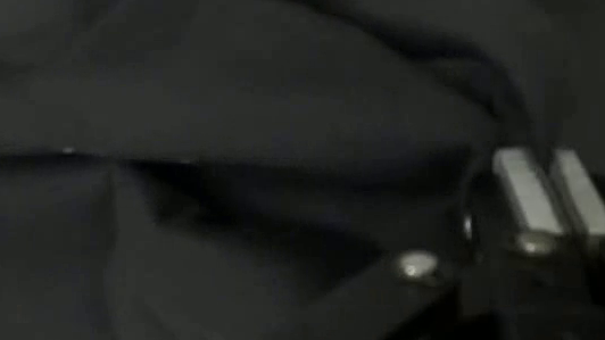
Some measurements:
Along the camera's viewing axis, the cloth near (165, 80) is 7.9 inches out.
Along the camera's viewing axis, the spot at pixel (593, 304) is 4.4 inches out.
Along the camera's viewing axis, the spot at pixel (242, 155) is 7.7 inches out.
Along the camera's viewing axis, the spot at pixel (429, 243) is 7.7 inches out.
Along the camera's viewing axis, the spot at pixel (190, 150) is 7.8 inches out.
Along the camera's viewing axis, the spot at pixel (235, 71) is 7.7 inches out.
